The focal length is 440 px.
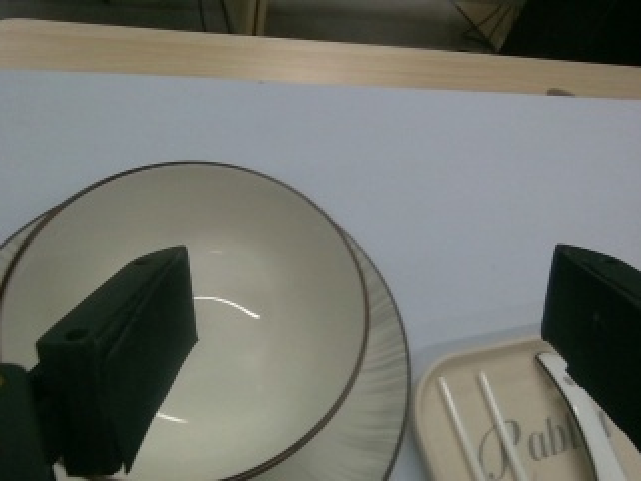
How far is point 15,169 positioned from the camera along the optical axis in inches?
9.57

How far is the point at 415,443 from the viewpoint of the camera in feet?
0.65

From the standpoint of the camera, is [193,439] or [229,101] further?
[229,101]

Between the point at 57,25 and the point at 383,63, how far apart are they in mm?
291

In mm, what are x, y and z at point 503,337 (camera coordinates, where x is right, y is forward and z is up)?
(106, 249, -56)

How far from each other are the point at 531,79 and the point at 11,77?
0.49 m

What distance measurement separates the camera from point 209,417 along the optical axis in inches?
7.43

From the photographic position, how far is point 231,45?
1.290 ft

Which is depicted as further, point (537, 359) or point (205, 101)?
point (205, 101)

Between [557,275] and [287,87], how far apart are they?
0.29m

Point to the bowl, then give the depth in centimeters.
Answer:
(245, 291), 21.8 centimeters

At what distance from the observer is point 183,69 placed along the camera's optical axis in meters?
0.36

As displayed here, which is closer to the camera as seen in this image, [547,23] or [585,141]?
[585,141]

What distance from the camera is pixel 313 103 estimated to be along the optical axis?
1.101 feet

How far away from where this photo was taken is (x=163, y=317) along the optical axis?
80mm

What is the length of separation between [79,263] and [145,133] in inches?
5.76

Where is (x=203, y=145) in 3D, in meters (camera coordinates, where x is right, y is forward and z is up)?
(-0.076, 0.283, 0.062)

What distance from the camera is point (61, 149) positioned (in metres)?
0.26
